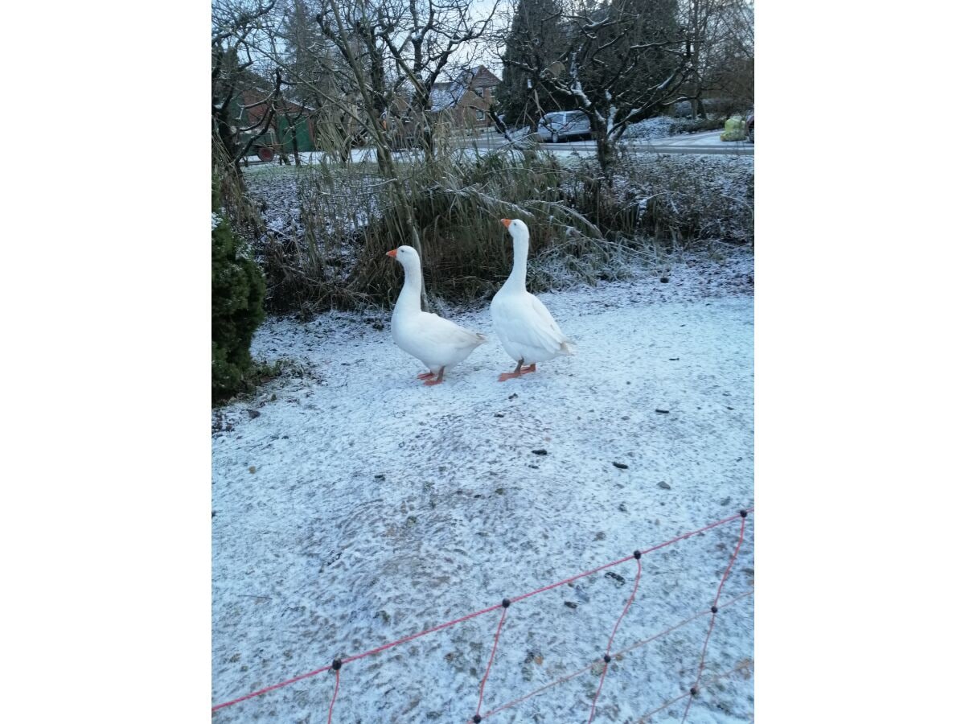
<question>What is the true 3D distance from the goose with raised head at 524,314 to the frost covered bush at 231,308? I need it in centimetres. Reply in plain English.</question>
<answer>~154 cm</answer>
